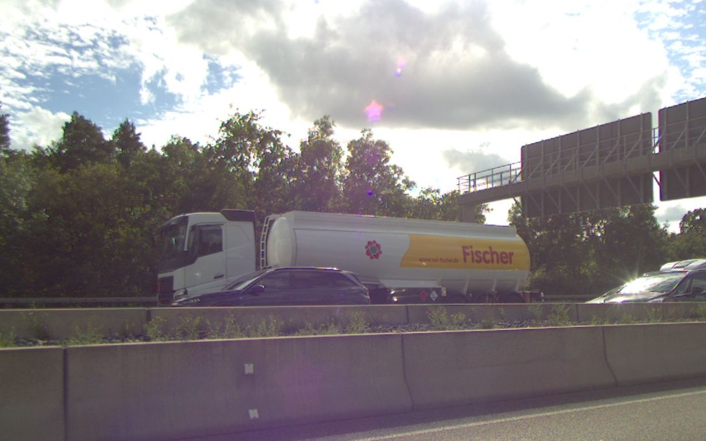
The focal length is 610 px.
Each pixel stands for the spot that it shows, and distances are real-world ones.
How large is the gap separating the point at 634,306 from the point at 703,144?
18741 mm

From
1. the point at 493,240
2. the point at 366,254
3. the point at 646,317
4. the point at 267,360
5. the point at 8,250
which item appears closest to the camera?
the point at 267,360

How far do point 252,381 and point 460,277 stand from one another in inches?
624

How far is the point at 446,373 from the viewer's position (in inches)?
279

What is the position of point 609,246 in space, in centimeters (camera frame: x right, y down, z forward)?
(2250, 221, 5356)

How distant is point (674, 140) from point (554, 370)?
25061 mm

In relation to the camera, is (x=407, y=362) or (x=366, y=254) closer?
(x=407, y=362)

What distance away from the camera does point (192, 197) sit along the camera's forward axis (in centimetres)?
3801

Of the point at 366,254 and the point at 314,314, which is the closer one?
the point at 314,314

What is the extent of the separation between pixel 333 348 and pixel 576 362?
12.4 feet

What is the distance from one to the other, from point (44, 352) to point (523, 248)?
19530mm

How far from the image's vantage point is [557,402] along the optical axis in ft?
23.1

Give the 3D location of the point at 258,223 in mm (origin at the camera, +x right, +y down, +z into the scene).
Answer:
(-2651, 93, 17145)

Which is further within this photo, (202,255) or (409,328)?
(202,255)

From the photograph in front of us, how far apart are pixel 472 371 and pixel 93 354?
4.32 metres

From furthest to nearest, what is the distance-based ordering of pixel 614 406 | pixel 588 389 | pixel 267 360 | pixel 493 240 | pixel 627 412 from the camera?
pixel 493 240, pixel 588 389, pixel 614 406, pixel 627 412, pixel 267 360

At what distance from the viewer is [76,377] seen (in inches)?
200

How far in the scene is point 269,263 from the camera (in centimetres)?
1866

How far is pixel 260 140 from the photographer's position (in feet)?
117

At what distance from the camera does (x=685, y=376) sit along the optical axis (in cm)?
896

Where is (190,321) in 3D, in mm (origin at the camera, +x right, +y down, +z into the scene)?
(-1845, 1108, 6816)

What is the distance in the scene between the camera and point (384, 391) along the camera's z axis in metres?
6.52

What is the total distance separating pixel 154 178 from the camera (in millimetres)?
36104
